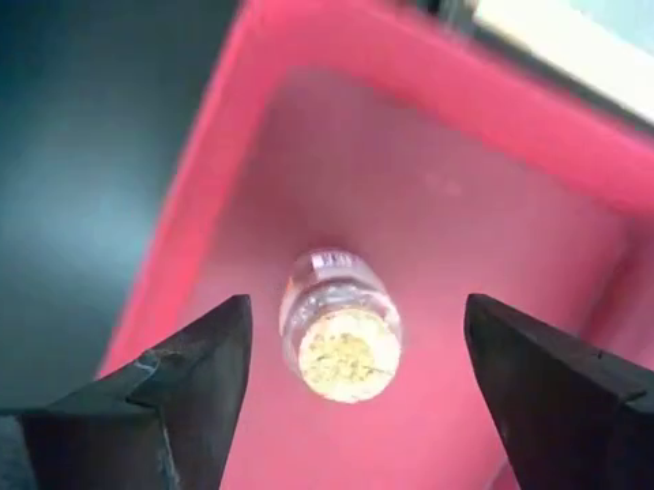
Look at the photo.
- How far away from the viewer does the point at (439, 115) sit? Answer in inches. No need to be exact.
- The point at (439, 115) sits about 7 in away.
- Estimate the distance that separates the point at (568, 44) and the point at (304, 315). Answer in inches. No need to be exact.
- Looks like 6 in.
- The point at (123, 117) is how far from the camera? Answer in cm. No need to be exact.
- Roughly 17 cm.
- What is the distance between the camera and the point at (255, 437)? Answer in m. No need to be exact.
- About 0.20 m from the camera.
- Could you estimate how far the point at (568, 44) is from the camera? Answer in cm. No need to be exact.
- Approximately 18 cm.
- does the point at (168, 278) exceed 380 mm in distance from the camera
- No
